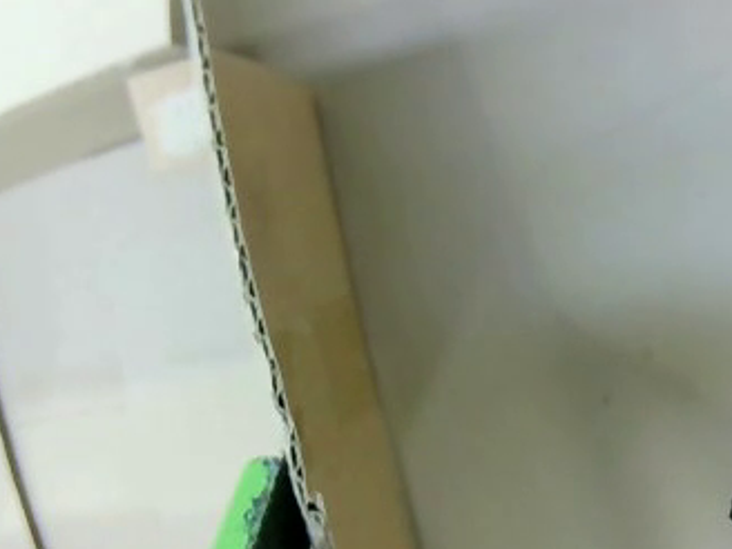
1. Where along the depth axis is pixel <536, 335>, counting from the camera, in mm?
about 330 mm
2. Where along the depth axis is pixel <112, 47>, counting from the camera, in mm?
about 261 mm
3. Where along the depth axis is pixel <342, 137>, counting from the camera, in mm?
about 349 mm
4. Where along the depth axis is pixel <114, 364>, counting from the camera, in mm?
about 395 mm
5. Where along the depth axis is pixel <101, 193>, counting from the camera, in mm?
about 388 mm
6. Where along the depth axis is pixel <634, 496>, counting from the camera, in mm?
about 323 mm
